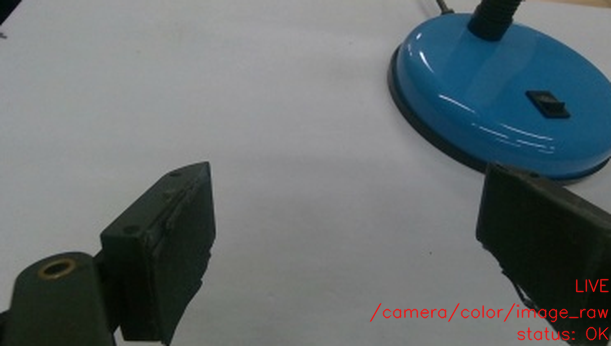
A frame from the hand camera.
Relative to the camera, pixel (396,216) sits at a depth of 16.8 cm.
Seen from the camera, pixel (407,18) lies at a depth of 28.7 cm.
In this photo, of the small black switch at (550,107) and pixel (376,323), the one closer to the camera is pixel (376,323).
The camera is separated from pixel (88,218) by 15.0 cm.
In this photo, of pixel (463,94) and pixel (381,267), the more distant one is pixel (463,94).
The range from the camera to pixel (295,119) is 20.0 cm.
